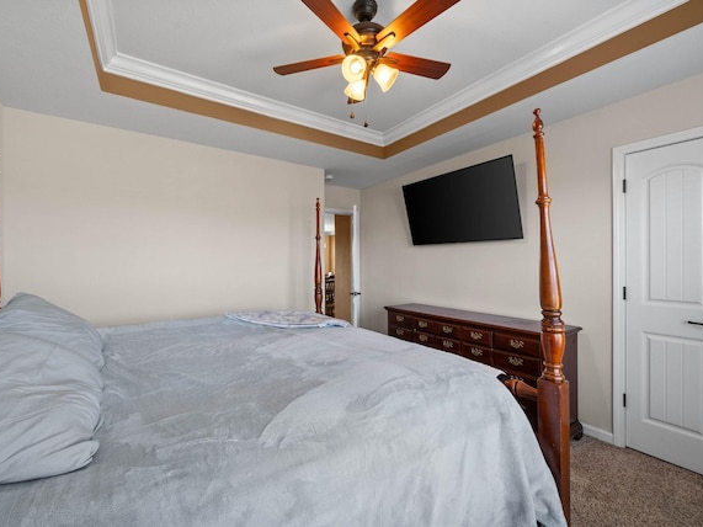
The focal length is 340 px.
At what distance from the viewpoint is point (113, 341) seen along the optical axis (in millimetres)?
1923

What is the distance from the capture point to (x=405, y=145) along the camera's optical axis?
3.47 meters

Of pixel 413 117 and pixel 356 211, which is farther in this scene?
pixel 356 211

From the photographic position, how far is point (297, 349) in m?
1.75

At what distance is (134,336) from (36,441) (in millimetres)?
1539

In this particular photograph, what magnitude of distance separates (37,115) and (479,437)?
367cm

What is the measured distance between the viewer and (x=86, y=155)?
272 centimetres

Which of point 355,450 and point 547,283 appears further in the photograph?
point 547,283

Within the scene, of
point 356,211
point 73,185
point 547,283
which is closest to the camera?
point 547,283

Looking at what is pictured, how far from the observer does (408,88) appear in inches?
106

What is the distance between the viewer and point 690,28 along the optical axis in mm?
1796

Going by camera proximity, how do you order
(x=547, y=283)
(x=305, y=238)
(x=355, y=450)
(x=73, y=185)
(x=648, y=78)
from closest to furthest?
1. (x=355, y=450)
2. (x=547, y=283)
3. (x=648, y=78)
4. (x=73, y=185)
5. (x=305, y=238)

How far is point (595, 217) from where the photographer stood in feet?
8.86

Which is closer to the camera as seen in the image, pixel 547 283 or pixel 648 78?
pixel 547 283

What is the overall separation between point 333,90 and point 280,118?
0.58 meters

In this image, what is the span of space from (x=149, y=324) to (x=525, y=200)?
10.9 ft

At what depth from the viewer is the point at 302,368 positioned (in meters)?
1.45

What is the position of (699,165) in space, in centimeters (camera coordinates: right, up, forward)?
(220, 62, 223)

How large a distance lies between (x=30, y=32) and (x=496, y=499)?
9.75 feet

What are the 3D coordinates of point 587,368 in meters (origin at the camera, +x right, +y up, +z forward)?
(1.85, -0.83, 2.73)

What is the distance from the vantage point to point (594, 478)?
2.17m

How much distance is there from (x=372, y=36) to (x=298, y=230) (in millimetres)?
2513

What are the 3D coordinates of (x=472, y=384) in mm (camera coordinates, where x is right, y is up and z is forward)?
(449, -454, 1279)
